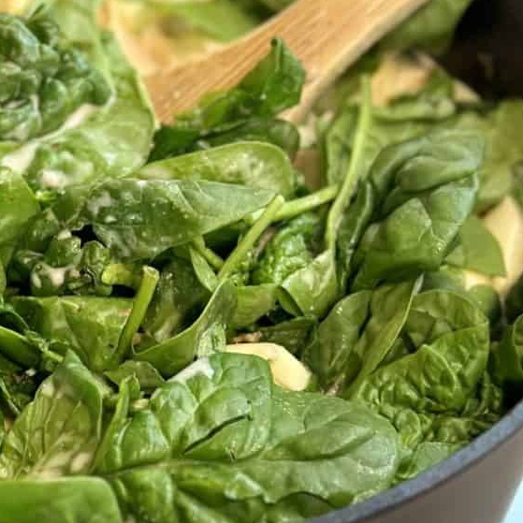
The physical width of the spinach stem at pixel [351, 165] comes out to 0.4 cm.
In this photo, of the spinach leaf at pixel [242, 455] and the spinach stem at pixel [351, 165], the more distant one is the spinach stem.
